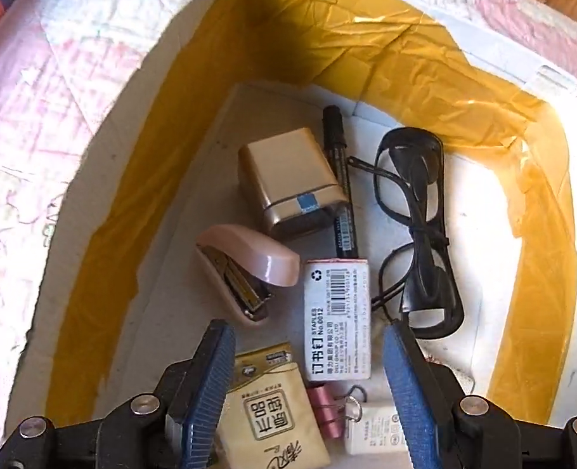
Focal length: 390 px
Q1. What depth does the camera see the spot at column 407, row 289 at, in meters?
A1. It's about 0.22 meters away.

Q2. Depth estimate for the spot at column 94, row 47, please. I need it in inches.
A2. Maybe 11 inches.

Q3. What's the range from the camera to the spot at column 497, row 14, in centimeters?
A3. I'd say 38 centimeters.

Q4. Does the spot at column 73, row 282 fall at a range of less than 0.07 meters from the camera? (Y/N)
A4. N.

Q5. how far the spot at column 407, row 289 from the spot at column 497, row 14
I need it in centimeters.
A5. That's roughly 39 centimeters.

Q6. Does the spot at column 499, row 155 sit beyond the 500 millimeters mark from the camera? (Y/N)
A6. N.

